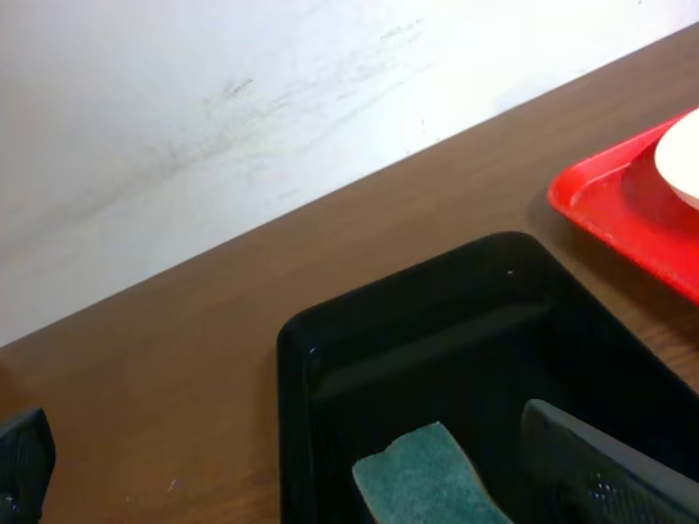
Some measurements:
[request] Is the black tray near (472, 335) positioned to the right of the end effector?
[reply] yes
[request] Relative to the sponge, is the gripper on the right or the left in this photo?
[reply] left
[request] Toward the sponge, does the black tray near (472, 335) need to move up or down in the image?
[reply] down
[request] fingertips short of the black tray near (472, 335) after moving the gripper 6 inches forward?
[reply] yes
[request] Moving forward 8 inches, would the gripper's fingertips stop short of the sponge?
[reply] no
